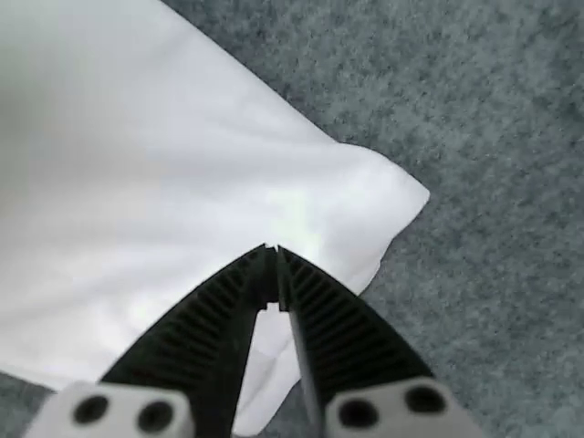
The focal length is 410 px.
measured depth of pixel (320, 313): 10.2 centimetres
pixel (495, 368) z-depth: 20.3 centimetres
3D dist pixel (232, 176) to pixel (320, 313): 7.7 centimetres
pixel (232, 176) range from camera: 16.1 centimetres
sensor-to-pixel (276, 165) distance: 16.0 centimetres
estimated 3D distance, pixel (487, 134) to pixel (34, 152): 17.1 centimetres
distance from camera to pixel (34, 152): 15.4 centimetres
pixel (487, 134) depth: 16.0 centimetres
